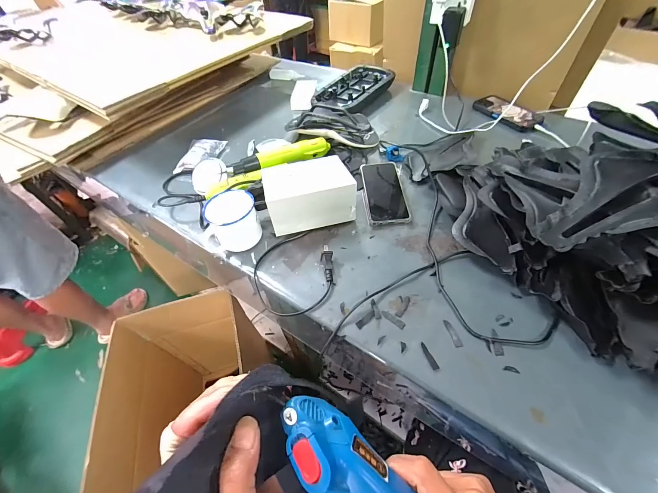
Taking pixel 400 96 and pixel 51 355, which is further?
pixel 51 355

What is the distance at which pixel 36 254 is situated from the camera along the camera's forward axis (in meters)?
0.95

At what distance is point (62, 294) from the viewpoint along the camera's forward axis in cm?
109.1

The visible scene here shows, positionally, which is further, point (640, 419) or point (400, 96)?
point (400, 96)

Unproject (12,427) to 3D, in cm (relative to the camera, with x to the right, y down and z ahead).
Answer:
(-120.5, 69.2, 110.2)

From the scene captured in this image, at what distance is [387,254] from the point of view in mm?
509

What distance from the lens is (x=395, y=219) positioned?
0.55 m

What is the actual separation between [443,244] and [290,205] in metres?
0.28

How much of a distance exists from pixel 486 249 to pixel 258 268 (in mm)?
384

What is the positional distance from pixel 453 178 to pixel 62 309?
1438 millimetres

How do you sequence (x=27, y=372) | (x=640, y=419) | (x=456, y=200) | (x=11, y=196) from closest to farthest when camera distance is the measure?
(x=640, y=419) < (x=456, y=200) < (x=11, y=196) < (x=27, y=372)

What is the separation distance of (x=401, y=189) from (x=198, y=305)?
2.158ft

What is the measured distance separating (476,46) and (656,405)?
88.2cm

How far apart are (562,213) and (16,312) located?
1804mm

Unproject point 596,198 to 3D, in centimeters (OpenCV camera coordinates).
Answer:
(33.2, -5.9, 35.9)

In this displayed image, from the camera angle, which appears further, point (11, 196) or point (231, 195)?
point (11, 196)

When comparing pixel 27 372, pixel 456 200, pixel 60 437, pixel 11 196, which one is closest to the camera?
pixel 456 200

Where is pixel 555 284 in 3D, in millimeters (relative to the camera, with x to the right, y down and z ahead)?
(323, 55, 413)

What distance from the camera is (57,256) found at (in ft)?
3.33

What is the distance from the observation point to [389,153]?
2.198 ft

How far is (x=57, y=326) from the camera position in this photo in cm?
129.1

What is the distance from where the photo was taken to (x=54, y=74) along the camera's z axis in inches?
38.68

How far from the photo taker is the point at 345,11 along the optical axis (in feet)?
5.83
